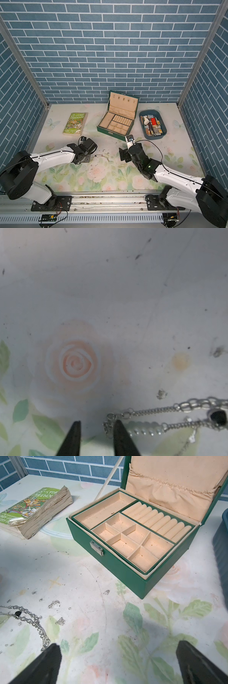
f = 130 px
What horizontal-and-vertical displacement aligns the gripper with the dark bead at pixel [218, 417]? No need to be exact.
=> right: 85 mm, up: 9 mm
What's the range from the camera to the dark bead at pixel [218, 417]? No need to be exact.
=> about 89 mm
